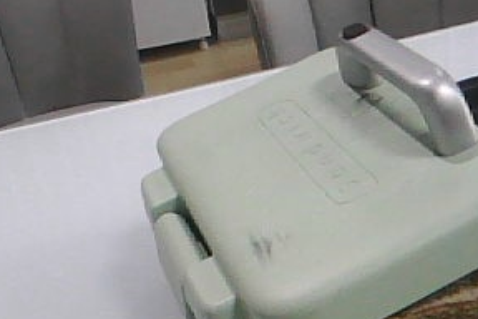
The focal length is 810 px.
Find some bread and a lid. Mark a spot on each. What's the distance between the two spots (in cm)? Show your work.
Bread: pixel (473, 298), depth ≈ 41.3 cm
Lid: pixel (316, 205), depth ≈ 43.9 cm
Difference across the image ≈ 9.3 cm
Depth difference = 43.9 − 41.3 = 2.6 cm
Total distance = √(difference across the image² + depth difference²) = √(9.3² + 2.6²) = 9.7 cm
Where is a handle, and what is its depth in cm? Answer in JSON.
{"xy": [367, 55], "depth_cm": 47.8}
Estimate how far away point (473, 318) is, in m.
0.417
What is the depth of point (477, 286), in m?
0.416
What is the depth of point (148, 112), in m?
0.872
